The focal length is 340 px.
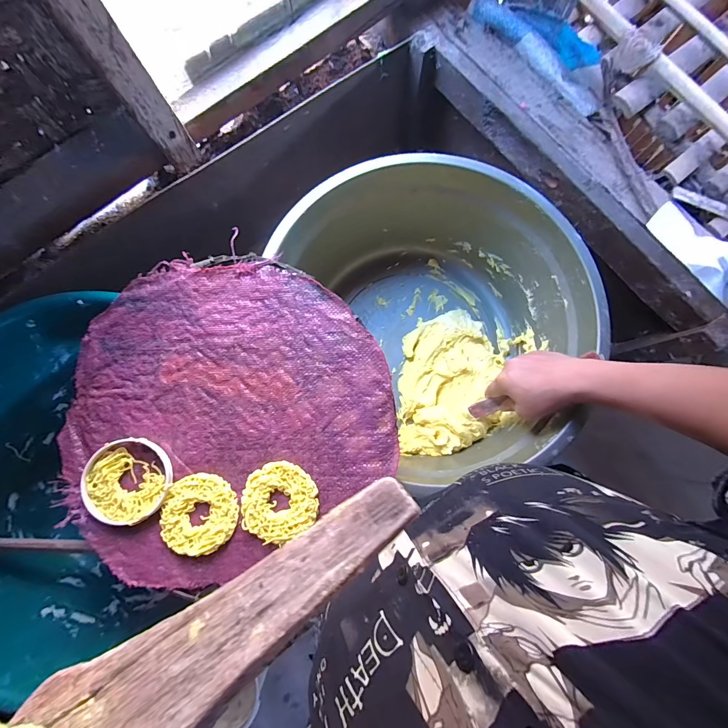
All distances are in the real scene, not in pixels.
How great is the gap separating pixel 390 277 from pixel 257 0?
402 mm

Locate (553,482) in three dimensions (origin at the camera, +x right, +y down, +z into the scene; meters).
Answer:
(0.149, 0.093, 0.268)

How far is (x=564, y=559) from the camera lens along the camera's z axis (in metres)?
0.210

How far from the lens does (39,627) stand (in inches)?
16.40

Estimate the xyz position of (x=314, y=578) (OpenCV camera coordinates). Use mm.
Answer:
(-19, 82, 131)

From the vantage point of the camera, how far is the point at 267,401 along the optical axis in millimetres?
378

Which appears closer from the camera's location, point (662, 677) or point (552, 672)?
point (662, 677)

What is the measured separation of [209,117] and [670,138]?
66.9 cm

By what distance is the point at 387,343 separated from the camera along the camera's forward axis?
569 mm

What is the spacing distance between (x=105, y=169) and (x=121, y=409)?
1.022 feet

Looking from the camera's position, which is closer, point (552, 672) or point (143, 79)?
point (552, 672)

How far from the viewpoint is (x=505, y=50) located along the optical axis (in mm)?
554

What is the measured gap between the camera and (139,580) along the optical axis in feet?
1.141

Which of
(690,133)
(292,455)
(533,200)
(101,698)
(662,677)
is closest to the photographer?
(101,698)

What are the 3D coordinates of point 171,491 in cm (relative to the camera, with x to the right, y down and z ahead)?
(-20.4, 13.5, 36.2)

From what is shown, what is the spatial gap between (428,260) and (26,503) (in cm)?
72.1

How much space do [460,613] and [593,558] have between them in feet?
0.291

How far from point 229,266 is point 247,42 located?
34.0 centimetres

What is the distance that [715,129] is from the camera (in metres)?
0.494

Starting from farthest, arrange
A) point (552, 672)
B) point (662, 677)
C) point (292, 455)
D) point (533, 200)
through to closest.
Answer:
point (533, 200) > point (292, 455) > point (552, 672) > point (662, 677)

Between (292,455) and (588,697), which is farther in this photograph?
(292,455)

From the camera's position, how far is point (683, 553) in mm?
185

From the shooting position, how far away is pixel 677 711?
0.468 ft
